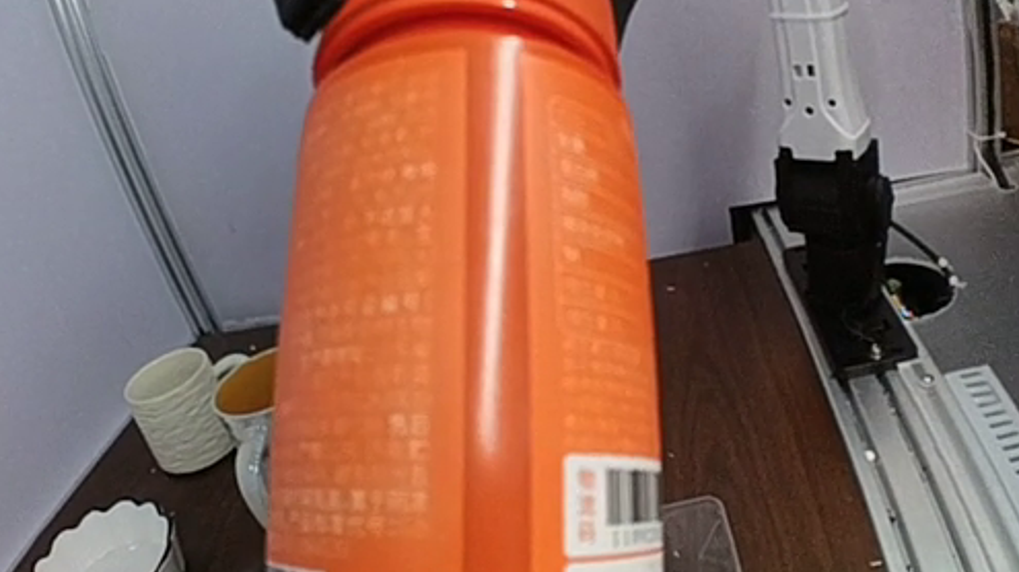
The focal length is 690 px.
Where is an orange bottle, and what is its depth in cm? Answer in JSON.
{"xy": [466, 521], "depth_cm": 6.5}
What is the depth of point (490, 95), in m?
0.08
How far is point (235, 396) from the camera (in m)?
0.48
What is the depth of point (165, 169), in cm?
85.6
